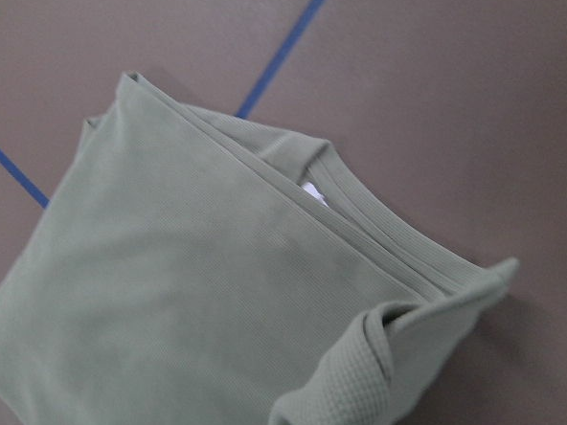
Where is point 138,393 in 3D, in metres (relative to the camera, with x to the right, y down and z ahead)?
(-0.114, 0.142, 0.346)

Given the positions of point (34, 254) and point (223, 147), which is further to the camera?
point (34, 254)

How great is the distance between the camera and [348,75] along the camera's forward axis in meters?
0.324

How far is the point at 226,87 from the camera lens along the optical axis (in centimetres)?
35.3

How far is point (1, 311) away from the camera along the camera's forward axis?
16.46 inches

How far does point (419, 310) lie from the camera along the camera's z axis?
0.246 metres

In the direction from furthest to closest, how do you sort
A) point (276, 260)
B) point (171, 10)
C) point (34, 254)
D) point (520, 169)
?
point (34, 254) > point (171, 10) > point (276, 260) > point (520, 169)

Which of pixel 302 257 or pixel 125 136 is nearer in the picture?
pixel 302 257

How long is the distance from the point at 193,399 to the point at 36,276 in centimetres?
19.5

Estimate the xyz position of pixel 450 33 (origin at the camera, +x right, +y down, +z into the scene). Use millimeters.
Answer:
(114, -123, 303)

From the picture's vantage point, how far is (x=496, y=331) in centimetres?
28.0

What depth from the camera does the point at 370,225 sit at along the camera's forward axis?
0.307 m

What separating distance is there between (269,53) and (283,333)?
21.2 centimetres

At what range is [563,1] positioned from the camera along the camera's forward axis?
281mm

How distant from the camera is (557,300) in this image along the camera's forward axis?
27.0cm

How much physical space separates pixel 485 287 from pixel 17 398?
40.1cm

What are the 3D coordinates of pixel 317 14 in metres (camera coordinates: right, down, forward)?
(0.026, -0.150, 0.335)

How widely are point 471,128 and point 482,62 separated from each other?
45mm

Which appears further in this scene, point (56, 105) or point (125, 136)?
point (56, 105)

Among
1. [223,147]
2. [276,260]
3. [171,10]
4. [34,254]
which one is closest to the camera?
[276,260]

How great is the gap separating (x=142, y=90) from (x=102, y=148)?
0.064 metres

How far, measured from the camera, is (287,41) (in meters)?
0.340

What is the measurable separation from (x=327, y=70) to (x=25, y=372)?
368 mm
